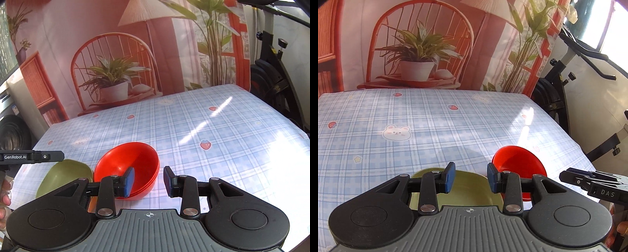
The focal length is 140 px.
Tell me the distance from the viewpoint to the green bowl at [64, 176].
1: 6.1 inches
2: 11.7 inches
2

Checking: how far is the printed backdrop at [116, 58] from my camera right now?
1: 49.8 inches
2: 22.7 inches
2

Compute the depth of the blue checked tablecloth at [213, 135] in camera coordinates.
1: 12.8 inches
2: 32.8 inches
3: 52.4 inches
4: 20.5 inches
1

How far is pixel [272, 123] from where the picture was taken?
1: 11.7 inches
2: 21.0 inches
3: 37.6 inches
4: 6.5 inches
1

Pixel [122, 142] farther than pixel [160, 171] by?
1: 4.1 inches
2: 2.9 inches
1

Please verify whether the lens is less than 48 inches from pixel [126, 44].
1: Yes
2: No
1

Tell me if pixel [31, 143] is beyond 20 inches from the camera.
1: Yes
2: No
1

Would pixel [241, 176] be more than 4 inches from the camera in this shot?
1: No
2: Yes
2

